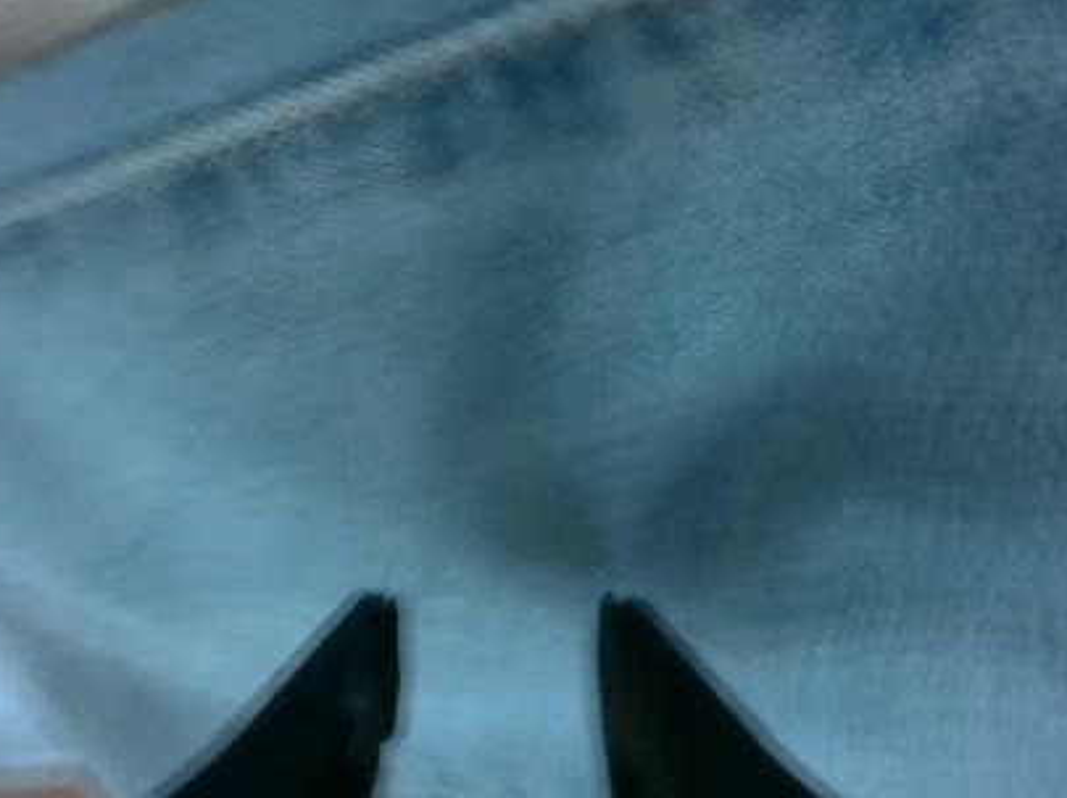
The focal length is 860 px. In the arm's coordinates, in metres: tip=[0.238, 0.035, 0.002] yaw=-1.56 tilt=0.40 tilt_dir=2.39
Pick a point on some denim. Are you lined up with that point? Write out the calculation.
Denim: at (691, 235)
Spot straight below the gripper: (533, 521)
Gap right in the image ≈ 0.012 m
Gap up in the image ≈ 0.046 m
Image right, in the arm's axes = (cos(yaw), sin(yaw)) = (cos(-1.56), sin(-1.56)) = (0.011, -1.000)
Image up, in the arm's axes = (-sin(yaw), cos(yaw)) = (1.000, 0.011)
Move = gap right × image right + gap up × image up = 0.012 × (0.011, -1.000) + 0.046 × (1.000, 0.011) = (0.046, -0.011) m
Goal = tip + move = (0.238, 0.035) + (0.046, -0.011) = (0.284, 0.024) m
Length of the move = √(0.046² + (-0.011)²) = 0.047 m
Lined up (within 0.02 m)? 0.047 ≥ 0.02, so no
